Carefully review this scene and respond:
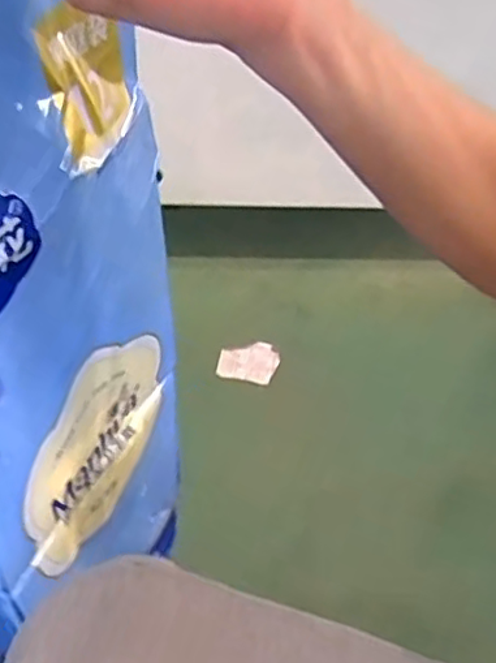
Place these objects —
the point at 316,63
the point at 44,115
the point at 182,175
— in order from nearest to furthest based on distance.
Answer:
the point at 316,63
the point at 44,115
the point at 182,175

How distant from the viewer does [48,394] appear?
15.59 inches

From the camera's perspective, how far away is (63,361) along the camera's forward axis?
400 millimetres

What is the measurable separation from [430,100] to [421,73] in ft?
0.041

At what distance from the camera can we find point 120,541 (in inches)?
23.63

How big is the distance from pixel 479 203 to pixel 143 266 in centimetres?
20.3

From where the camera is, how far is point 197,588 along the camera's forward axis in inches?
13.90

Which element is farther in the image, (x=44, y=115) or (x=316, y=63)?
(x=44, y=115)

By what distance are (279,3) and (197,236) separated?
112.0 centimetres

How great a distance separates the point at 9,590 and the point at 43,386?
0.123 m

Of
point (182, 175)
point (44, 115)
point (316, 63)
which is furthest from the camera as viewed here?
point (182, 175)

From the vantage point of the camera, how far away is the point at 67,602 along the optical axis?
0.340 meters

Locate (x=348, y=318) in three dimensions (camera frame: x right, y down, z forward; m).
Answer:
(0.163, -0.024, 1.270)

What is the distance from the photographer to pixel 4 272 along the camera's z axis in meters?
0.323

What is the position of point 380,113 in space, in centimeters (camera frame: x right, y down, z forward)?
(5.3, -8.9, 30.6)

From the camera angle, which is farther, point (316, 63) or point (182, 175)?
point (182, 175)

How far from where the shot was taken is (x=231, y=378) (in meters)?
1.175

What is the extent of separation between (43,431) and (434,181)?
24.0 centimetres

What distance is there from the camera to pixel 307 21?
26.9 cm

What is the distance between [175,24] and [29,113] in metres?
0.096

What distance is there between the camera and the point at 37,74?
1.035 feet

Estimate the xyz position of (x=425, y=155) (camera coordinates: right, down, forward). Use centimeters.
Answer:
(7.6, -7.7, 33.1)
